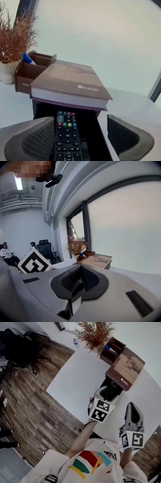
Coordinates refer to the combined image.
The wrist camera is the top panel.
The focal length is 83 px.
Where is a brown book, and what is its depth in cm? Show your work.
Pixel: (70, 84)
Endpoints: (36, 78), (108, 91)
Span in pixels = sqrt((108 - 36)^2 + (91 - 78)^2) = 73 px
Actual span: about 17.6 cm
Depth = focal length * actual span / span in pixels = 83 * 17.6 / 73 = 20.0 cm
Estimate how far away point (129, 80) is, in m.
0.878
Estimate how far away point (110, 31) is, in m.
0.670
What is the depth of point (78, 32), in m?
0.657
